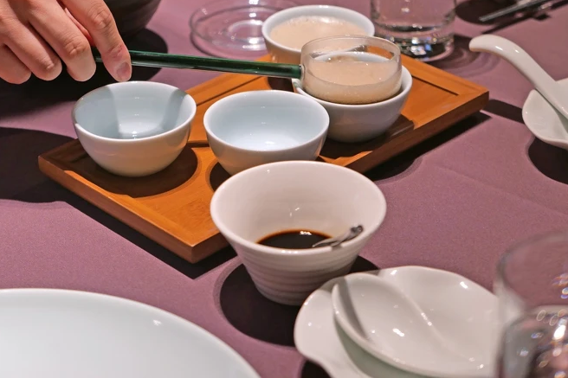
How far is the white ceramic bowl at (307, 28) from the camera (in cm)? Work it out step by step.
Edges: (268, 53), (366, 17)
True span ~ 7.6 cm
Span in pixels = sqrt((366 - 268)**2 + (53 - 17)**2) = 104 px
Focal length ~ 1500 px
Distance = focal length * true span / span in pixels = 1500 * 7.6 / 104 = 109.6 cm
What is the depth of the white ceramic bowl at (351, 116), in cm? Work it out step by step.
Edges: (294, 90), (411, 76)
True span ~ 8.1 cm
Span in pixels = sqrt((411 - 294)**2 + (90 - 76)**2) = 118 px
Distance = focal length * true span / span in pixels = 1500 * 8.1 / 118 = 103.0 cm
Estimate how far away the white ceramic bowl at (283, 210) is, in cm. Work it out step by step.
Edges: (247, 273), (378, 187)
True span ~ 9.2 cm
Span in pixels = sqrt((378 - 247)**2 + (273 - 187)**2) = 157 px
Distance = focal length * true span / span in pixels = 1500 * 9.2 / 157 = 87.9 cm
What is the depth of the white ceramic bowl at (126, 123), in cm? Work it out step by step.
Edges: (72, 114), (195, 114)
True span ~ 8.1 cm
Span in pixels = 195 - 72 = 123 px
Distance = focal length * true span / span in pixels = 1500 * 8.1 / 123 = 98.8 cm
